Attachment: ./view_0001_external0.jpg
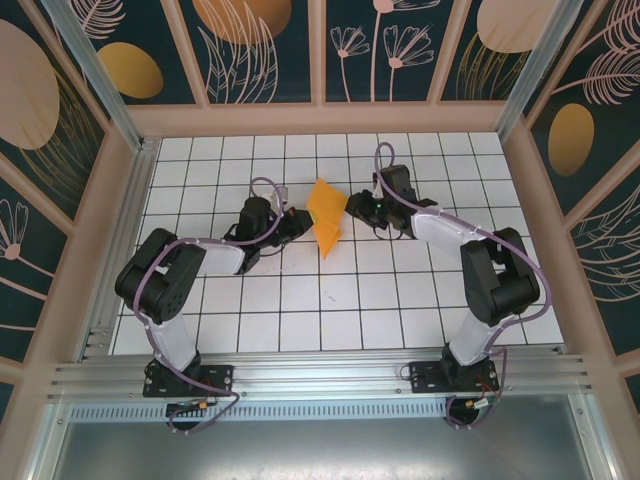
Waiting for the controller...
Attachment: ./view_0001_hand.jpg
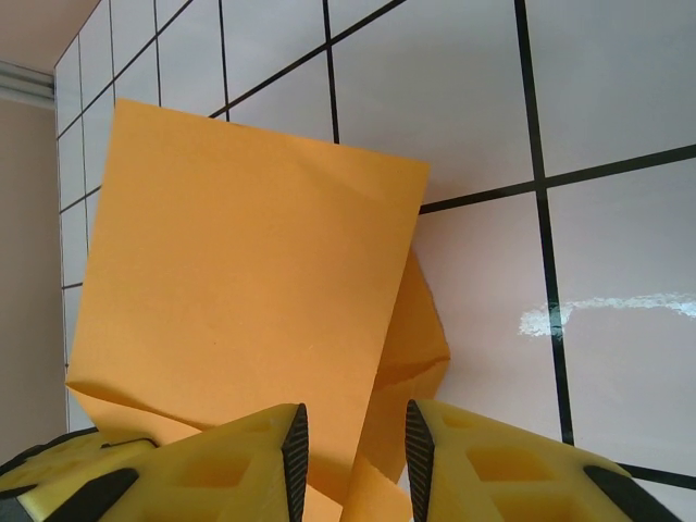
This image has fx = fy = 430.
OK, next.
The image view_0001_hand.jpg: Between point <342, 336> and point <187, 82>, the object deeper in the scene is point <187, 82>.
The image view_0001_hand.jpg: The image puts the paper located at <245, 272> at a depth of 14 centimeters.
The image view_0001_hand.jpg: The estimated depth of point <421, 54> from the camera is 19 centimeters.
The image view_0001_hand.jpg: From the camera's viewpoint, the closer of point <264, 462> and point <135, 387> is point <264, 462>.
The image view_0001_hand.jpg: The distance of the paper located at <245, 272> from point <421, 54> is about 13 centimeters.
